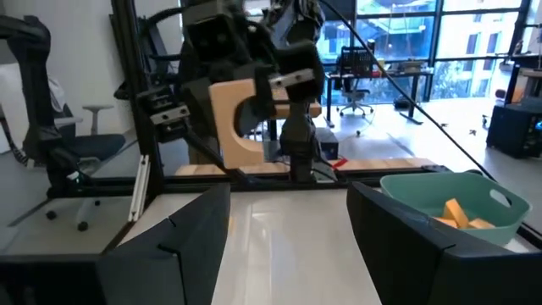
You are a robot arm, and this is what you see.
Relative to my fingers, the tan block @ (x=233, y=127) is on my left.
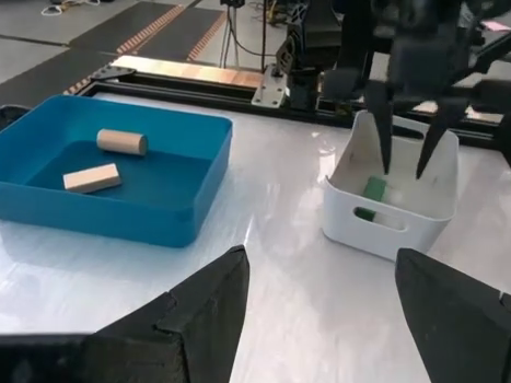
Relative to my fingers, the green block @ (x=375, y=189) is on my right.
